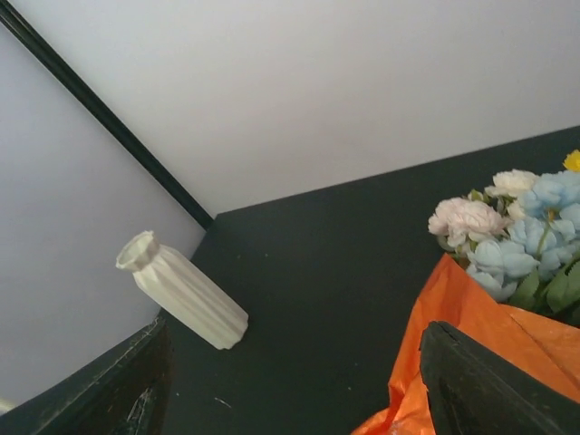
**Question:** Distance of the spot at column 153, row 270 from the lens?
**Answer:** 51.3 cm, roughly.

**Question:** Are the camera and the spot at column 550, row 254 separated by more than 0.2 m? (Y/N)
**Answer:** Y

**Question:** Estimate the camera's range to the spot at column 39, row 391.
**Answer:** Close to 67.6 cm.

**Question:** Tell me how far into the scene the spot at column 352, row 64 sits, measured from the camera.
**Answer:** It's 59.1 cm away.

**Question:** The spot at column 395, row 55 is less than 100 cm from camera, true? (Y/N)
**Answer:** Y

